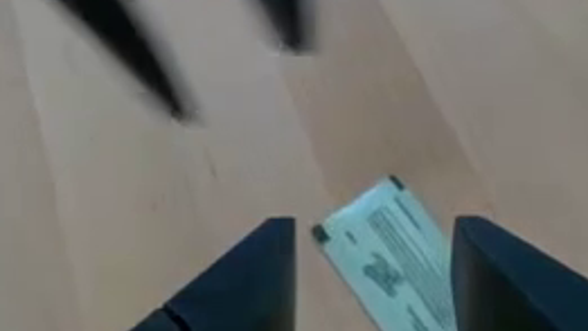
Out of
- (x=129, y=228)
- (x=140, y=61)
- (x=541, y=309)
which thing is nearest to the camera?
(x=541, y=309)

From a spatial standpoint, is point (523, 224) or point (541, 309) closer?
point (541, 309)

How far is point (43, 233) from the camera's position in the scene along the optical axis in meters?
0.261

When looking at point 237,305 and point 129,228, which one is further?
point 129,228

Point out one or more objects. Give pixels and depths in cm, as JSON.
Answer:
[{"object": "sachet", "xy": [393, 282], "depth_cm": 23.5}]

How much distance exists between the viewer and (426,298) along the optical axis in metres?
0.231

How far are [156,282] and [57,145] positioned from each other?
7.1 cm

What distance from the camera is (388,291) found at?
0.767ft

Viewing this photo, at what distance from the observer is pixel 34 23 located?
30.5 centimetres

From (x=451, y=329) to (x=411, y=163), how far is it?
0.190ft

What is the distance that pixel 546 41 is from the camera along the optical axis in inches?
10.44

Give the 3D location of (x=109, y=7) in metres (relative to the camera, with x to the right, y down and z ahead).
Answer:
(-0.035, -0.030, 0.137)

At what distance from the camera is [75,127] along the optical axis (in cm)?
27.9

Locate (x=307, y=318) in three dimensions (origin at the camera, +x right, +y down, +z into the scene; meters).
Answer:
(0.004, 0.048, 0.234)

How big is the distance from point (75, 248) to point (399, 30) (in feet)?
0.472

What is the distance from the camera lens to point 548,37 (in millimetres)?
266

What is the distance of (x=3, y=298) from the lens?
9.93 inches

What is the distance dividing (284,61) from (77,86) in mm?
83
